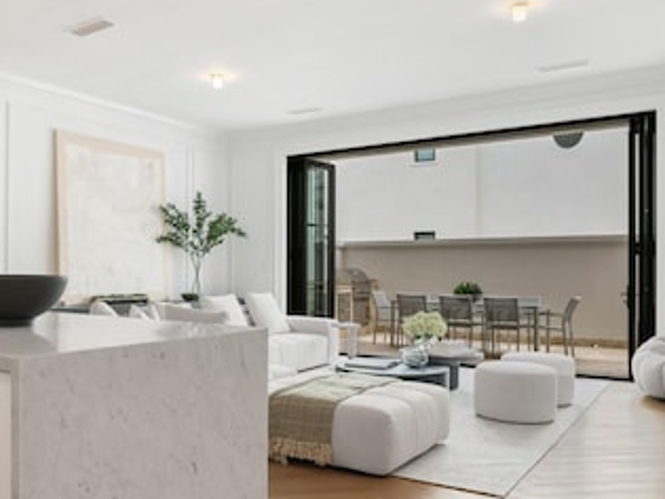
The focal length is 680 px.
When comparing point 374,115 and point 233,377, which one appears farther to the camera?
point 374,115

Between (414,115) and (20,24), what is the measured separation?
4.36m

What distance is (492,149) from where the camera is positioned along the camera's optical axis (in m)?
11.6

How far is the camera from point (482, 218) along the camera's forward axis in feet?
38.0

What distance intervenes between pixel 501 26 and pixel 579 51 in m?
1.03

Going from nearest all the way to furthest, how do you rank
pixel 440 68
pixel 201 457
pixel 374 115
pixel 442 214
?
pixel 201 457, pixel 440 68, pixel 374 115, pixel 442 214

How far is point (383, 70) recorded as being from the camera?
6.41 m

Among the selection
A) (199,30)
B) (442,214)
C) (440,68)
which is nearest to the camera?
(199,30)

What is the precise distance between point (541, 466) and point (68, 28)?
4.29 m

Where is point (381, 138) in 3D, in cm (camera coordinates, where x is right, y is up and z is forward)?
(50, 124, 800)

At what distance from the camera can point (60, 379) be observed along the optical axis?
1.53 metres

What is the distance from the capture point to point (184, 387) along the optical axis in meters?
1.92

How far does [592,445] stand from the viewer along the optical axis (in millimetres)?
4318

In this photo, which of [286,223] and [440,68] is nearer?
[440,68]

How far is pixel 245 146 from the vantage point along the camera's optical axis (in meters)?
8.85

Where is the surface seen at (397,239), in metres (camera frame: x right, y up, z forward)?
(1.04, 0.14, 12.00)

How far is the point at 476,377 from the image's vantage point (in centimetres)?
496

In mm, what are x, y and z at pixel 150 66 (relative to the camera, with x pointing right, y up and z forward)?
(-1617, 1612, 5918)

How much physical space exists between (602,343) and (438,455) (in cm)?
727

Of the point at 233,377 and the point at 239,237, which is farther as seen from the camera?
the point at 239,237

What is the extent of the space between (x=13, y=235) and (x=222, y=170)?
3426 mm

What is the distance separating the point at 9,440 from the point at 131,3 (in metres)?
3.77

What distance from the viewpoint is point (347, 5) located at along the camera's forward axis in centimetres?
480
